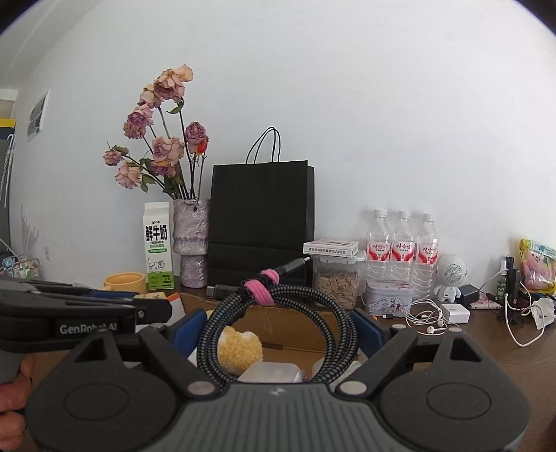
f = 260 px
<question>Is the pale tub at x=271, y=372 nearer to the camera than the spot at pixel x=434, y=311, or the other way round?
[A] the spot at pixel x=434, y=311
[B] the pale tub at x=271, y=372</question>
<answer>B</answer>
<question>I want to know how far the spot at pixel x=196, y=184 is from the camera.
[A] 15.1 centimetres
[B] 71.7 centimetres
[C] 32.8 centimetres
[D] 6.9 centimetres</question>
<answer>B</answer>
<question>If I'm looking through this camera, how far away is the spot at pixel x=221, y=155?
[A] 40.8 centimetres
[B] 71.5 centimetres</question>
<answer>B</answer>
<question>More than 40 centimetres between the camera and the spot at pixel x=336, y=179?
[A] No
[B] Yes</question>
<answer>B</answer>
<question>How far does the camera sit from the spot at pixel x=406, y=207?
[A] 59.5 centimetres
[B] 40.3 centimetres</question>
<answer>A</answer>
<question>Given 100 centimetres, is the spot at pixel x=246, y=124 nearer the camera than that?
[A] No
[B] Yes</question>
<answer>B</answer>
